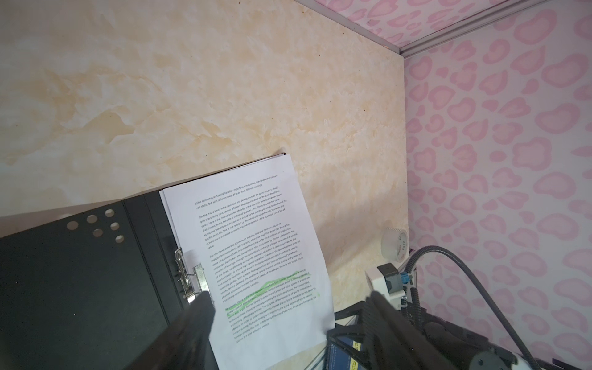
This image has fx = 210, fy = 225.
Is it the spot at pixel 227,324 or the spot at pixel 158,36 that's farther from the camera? The spot at pixel 227,324
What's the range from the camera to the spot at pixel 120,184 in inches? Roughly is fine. 9 in
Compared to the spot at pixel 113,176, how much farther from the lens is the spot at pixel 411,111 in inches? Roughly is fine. 22 in
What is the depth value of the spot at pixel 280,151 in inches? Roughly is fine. 15 in
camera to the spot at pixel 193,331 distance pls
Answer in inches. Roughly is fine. 3 in
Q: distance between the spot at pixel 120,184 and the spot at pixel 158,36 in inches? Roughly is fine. 7 in
